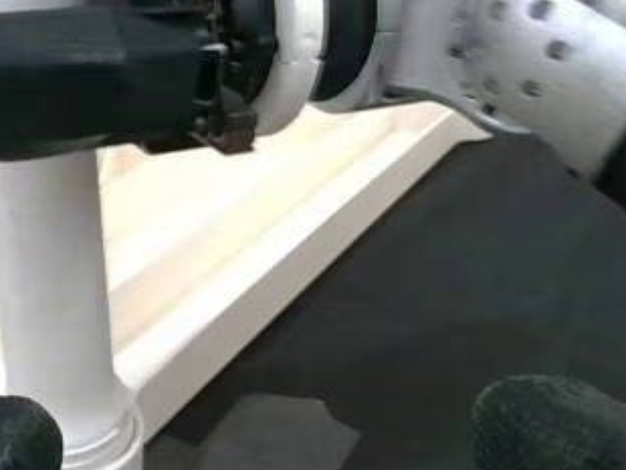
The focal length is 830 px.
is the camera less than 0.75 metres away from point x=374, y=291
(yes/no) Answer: yes
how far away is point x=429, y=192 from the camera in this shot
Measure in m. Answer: 0.554 metres
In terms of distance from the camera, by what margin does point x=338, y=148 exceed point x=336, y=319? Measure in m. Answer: 0.141 metres
